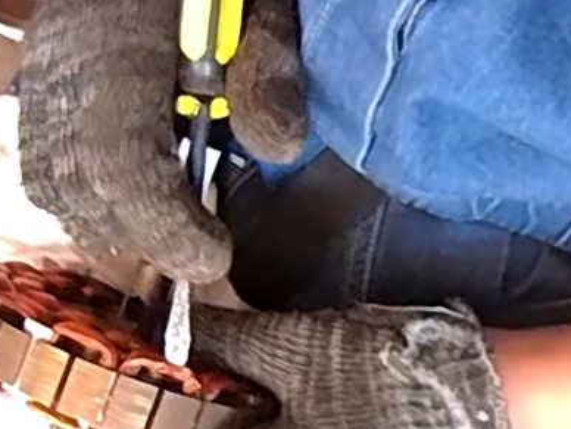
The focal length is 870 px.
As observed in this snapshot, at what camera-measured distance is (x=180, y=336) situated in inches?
11.42

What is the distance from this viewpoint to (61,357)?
0.29m

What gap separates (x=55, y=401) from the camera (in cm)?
29.0

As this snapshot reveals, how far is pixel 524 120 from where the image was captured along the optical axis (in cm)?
21.8

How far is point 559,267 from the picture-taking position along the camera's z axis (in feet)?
1.11

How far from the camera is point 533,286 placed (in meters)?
0.34

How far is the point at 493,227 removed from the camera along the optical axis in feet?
1.10

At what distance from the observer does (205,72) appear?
256mm

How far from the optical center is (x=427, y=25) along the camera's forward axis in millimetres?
207
